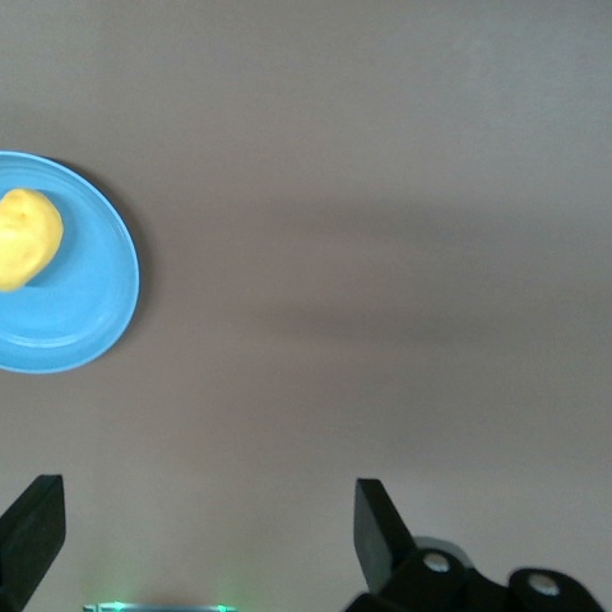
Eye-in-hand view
Where should a robot be, left or right of the light-blue plate near (52,325), to push it away from the side edge of the picture it's nearest?
Answer: left
Should the gripper head left in the camera's view if it wants to get sideways closer to the yellow potato?
Answer: yes
